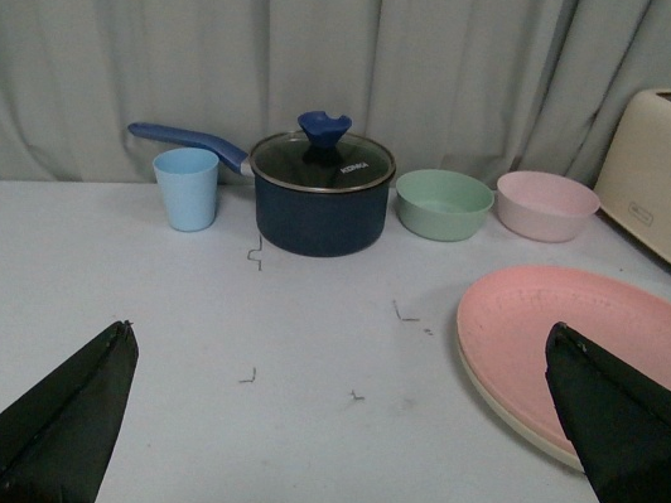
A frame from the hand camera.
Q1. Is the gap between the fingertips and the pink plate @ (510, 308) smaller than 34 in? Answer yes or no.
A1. Yes

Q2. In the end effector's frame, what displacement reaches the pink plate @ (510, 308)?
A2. Right 8.1 in; down 9.5 in; forward 11.5 in

